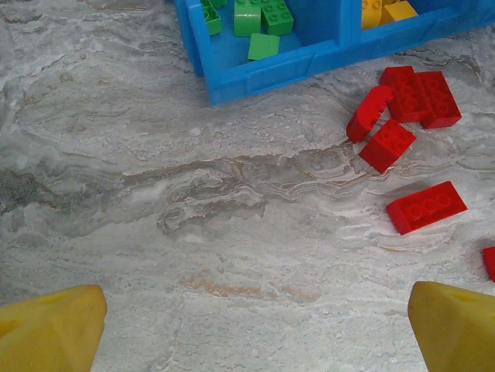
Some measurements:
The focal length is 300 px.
Could you say whether the red lego at column 431, row 204 or the green brick at column 264, row 46 is closer to the end effector tips? Tell me briefly.
Answer: closer: the red lego
Where is the blue bin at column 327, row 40 relative to my fingertips, in my own frame (metres)? Tell me briefly.
Answer: It needs 0.07 meters right, 0.07 meters up and 0.27 meters forward.
